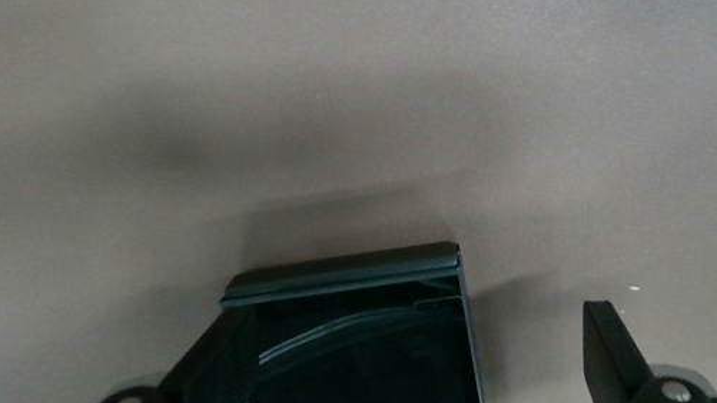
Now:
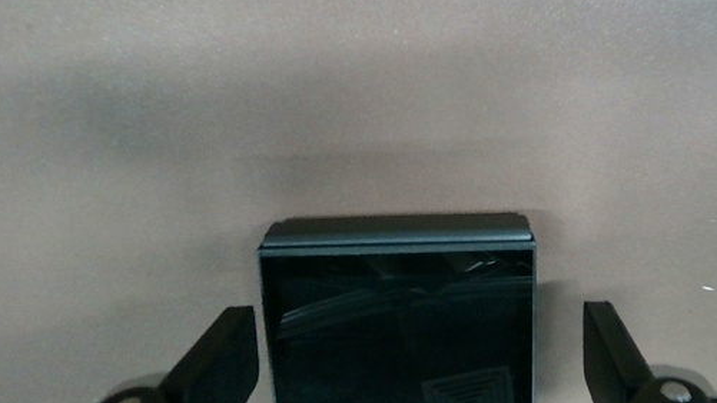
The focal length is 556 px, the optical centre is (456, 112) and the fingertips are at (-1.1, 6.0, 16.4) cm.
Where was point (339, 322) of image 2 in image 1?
[302, 357]
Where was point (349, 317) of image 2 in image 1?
[310, 352]
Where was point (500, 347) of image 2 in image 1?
[443, 364]
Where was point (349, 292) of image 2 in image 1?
[308, 330]
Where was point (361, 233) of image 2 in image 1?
[312, 276]
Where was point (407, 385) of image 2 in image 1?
out of view
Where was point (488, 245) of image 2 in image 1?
[420, 273]
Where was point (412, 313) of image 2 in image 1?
[364, 342]
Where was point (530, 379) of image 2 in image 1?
[475, 389]
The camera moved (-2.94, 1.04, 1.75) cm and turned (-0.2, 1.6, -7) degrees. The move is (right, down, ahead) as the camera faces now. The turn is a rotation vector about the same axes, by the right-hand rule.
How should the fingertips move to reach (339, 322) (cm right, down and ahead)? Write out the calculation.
Same point in image 1: (302, 357)
Lens distortion: small
With the camera's turn undone = (302, 357) rotated by (0.2, -1.6, 7) degrees = (257, 335)
Parallax in x = 257 − 339 = -82 px
Pixels from centre = 257 − 456 = -199 px
Depth = (focal length × move right − pixels from centre × move ahead) ÷ parallax = (556 × (-2.94) − (-199) × 1.75) ÷ (-82) = (-1634.64 − (-348.25)) ÷ (-82) = -1286.39 ÷ (-82) = 15.7 cm
Right of the camera = (x − centre x) × depth ÷ focal length = (339 − 456) × 15.7 ÷ 556 = -3.3 cm
Down from the camera = (y − centre y) × depth ÷ focal length = (322 − 112) × 15.7 ÷ 556 = 5.9 cm
From the fingertips = (right, down, depth) − fingertips = (-3.3, 5.9, 15.7) − (-1.1, 6.0, 16.4) = (-2.2, -0.1, -0.7) cm
Between the fingers? maybe
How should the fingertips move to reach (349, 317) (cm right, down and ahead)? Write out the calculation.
Same point in image 1: (310, 352)
Lens distortion: small
With the camera's turn undone = (310, 352) rotated by (0.2, -1.6, 7) degrees = (265, 331)
Parallax in x = 265 − 349 = -84 px
Pixels from centre = 265 − 456 = -191 px
Depth = (focal length × move right − pixels from centre × move ahead) ÷ parallax = (556 × (-2.94) − (-191) × 1.75) ÷ (-84) = (-1634.64 − (-334.25)) ÷ (-84) = -1300.39 ÷ (-84) = 15.5 cm
Right of the camera = (x − centre x) × depth ÷ focal length = (349 − 456) × 15.5 ÷ 556 = -3.0 cm
Down from the camera = (y − centre y) × depth ÷ focal length = (317 − 112) × 15.5 ÷ 556 = 5.7 cm
From the fingertips = (right, down, depth) − fingertips = (-3.0, 5.7, 15.5) − (-1.1, 6.0, 16.4) = (-1.9, -0.3, -0.9) cm
Between the fingers? yes
